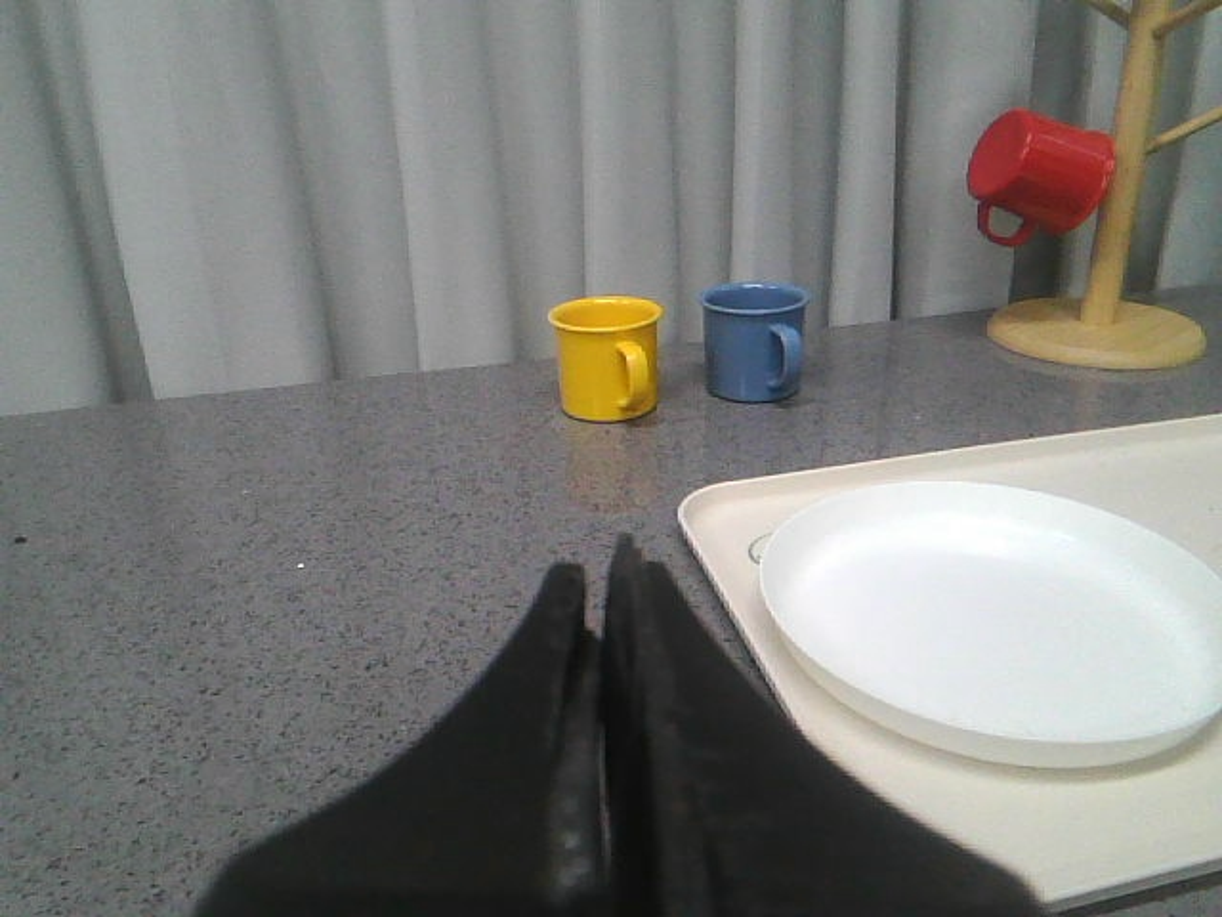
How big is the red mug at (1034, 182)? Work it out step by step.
Actual size ~ 9.7 cm
Endpoints: (971, 163), (1099, 203)
Size in the image = sqrt((1099 - 971)**2 + (203 - 163)**2) = 134 px
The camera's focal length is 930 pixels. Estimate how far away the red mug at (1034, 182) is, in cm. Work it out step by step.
Distance from the camera = focal length * actual size / size in the image = 930 * 9.7 / 134 = 67.3 cm
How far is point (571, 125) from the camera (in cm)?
72.3
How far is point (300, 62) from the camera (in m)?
0.668
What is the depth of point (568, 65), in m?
0.704
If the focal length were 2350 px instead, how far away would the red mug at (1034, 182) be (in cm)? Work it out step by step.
Distance from the camera = focal length * actual size / size in the image = 2350 * 9.7 / 134 = 170.1 cm
